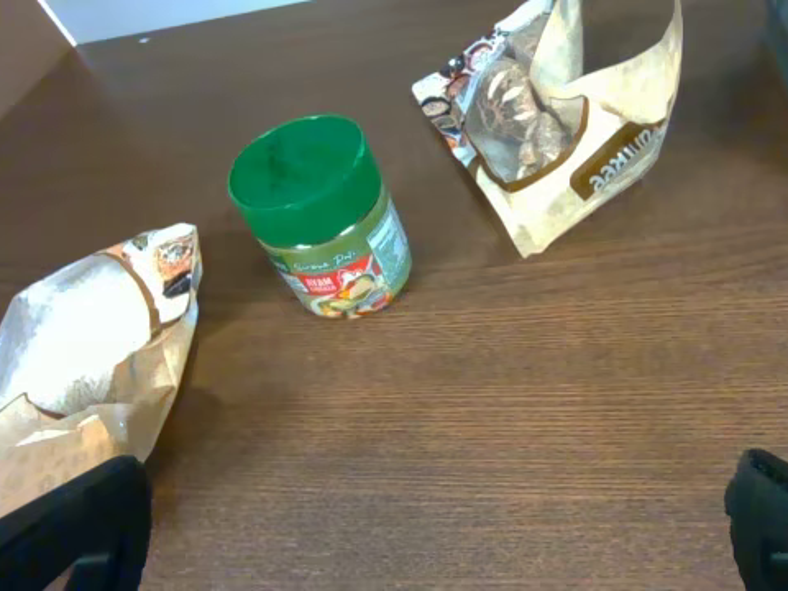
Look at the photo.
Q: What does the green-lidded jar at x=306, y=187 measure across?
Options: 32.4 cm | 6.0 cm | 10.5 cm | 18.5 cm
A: 6.0 cm
